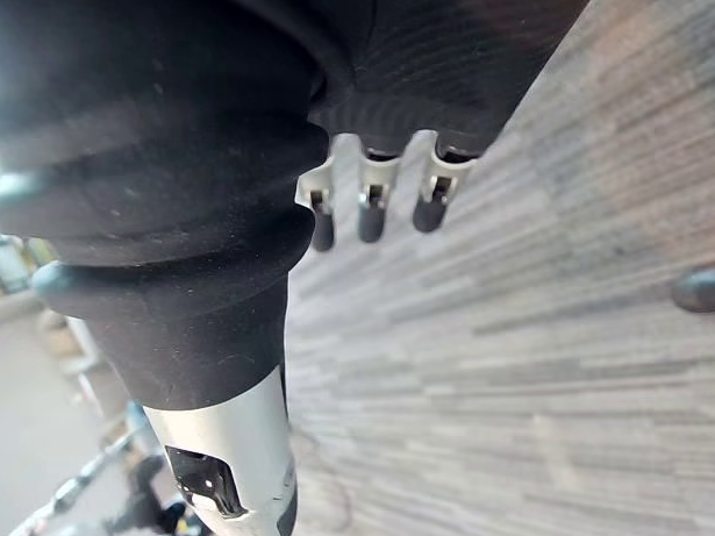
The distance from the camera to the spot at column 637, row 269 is twenty inches.
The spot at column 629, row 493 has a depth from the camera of twenty-six inches.
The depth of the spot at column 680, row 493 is twenty-three inches.
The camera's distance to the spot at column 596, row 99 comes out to nineteen inches.
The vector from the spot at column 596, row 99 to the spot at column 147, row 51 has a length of twenty-three inches.
